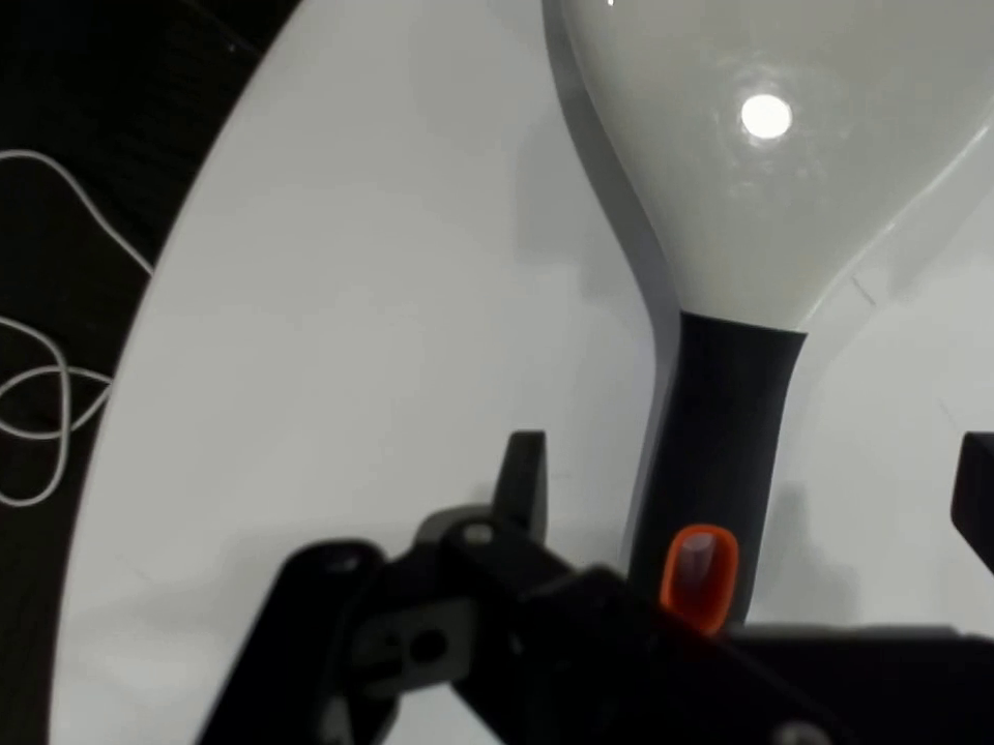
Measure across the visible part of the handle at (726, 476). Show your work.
Real span ≈ 3.6 cm
Opposite edges: (651, 461), (769, 485)
Span in pixels = sqrt((769 - 651)^2 + (485 - 461)^2) = 120 px
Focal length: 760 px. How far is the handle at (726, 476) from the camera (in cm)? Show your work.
Depth = focal length * real span / span in pixels = 760 * 3.6 / 120 = 22.8 cm
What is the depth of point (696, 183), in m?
0.218
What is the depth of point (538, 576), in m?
0.101
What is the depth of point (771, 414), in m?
0.222
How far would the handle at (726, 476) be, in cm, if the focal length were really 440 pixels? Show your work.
Depth = focal length * real span / span in pixels = 440 * 3.6 / 120 = 13.2 cm
